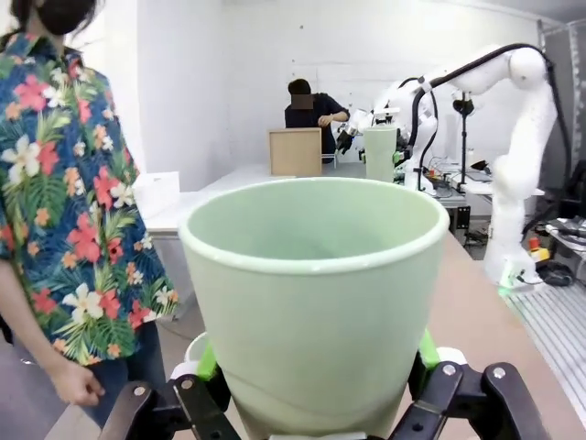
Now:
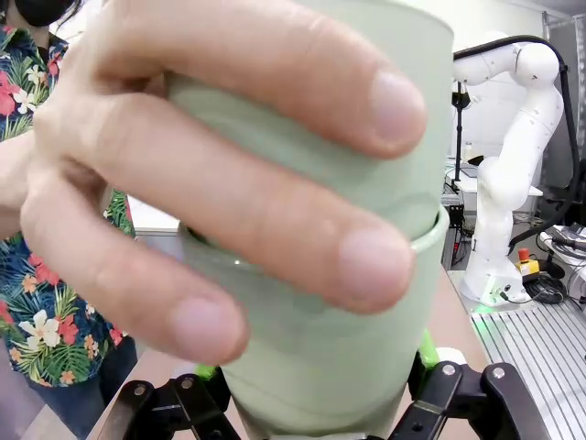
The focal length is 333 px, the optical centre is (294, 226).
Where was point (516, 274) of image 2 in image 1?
[530, 260]
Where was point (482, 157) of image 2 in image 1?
[483, 161]
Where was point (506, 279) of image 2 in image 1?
[521, 263]
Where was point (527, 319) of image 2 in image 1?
[542, 299]
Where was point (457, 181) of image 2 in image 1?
[463, 184]
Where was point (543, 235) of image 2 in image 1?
[548, 227]
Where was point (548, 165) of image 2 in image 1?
[546, 168]
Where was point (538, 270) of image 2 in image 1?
[548, 257]
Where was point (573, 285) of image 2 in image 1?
[580, 268]
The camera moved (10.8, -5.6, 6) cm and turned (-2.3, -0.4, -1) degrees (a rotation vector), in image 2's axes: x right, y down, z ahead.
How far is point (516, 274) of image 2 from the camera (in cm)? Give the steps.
Same point in image 1: (530, 260)
Lens distortion: too large to triangulate
Depth ≈ 83.1 cm
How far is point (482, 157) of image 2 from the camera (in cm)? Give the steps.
Same point in image 1: (483, 161)
Lens distortion: too large to triangulate
Depth ≈ 255.3 cm
